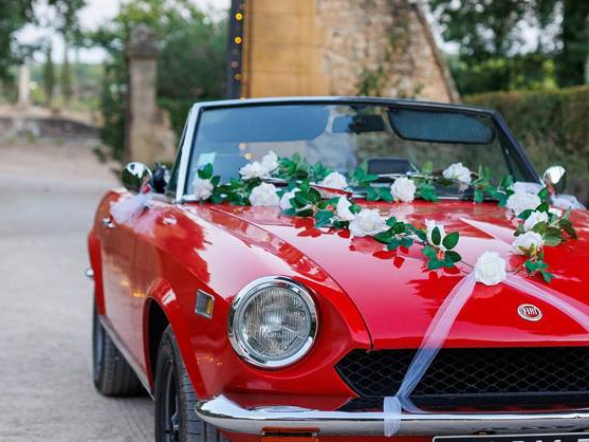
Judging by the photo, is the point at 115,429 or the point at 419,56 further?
the point at 419,56

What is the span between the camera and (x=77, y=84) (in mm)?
77488

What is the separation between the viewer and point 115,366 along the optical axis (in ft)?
19.0

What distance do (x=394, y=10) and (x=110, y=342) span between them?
9.60 meters

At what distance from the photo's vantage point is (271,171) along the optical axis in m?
4.59

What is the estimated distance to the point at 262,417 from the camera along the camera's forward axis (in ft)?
9.92

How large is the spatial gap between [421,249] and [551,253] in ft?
1.39

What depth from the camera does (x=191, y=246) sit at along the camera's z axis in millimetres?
3705

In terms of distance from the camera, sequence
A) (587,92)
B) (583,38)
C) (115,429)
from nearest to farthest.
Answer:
(115,429) < (587,92) < (583,38)

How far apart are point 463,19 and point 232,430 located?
90.1 feet

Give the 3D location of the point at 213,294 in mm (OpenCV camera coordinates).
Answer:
(-230, 207, 3272)

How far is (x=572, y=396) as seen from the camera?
324 centimetres

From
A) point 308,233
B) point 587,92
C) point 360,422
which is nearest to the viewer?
point 360,422

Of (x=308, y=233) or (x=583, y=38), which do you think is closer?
(x=308, y=233)

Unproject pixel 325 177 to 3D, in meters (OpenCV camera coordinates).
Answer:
(0.12, -0.17, 4.59)

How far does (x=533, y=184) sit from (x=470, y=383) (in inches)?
71.3

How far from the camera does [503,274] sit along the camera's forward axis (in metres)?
3.34

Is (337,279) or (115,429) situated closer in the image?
(337,279)

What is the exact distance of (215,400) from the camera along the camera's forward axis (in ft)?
10.3

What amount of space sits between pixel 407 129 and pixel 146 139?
62.2 feet

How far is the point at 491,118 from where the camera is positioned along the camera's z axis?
526 cm

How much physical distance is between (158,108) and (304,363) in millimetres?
25891

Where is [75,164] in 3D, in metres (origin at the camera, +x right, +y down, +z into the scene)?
(-7.33, -1.90, 38.75)
